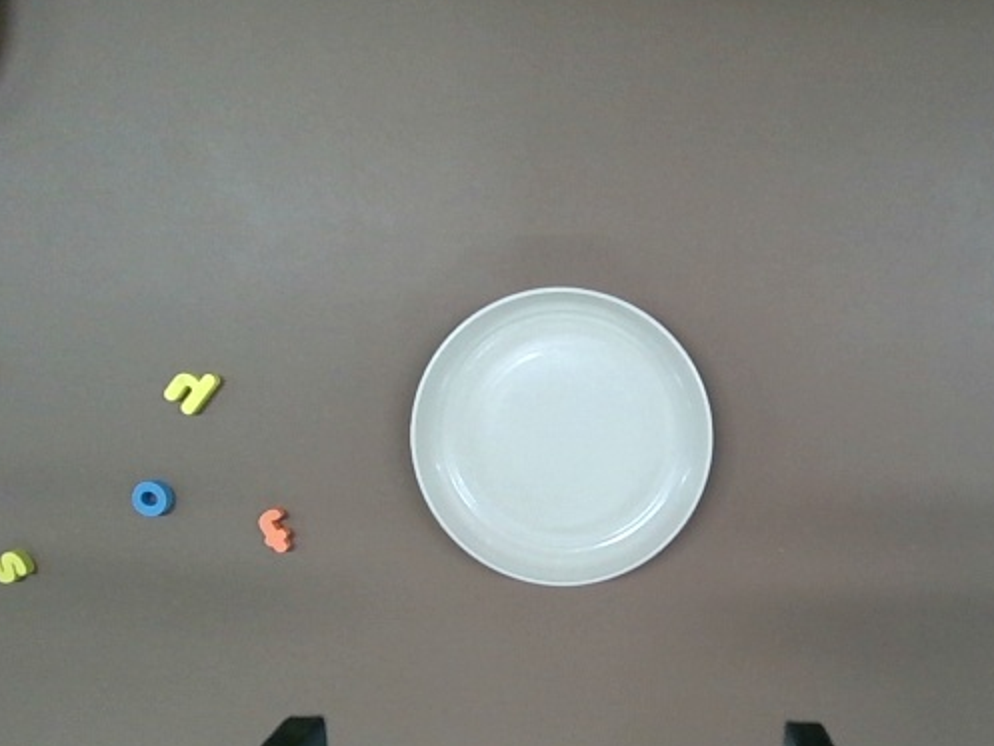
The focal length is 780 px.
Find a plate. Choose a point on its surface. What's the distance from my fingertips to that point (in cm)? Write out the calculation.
Where the fingertips would meet: at (562, 738), depth ≈ 16.4 cm
Plate: at (561, 409), depth ≈ 52.6 cm
Ahead = object depth - fingertip depth = 52.6 - 16.4 = 36.2 cm
Right of the fingertips ≈ -2.5 cm
Down from the fingertips ≈ -9.2 cm
Distance = √(ahead² + right² + down²) = √(36.2² + (-2.5)² + (-9.2)²) = 37.4 cm
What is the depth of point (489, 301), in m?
0.520
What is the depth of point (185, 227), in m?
0.515
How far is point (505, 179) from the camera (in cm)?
50.7
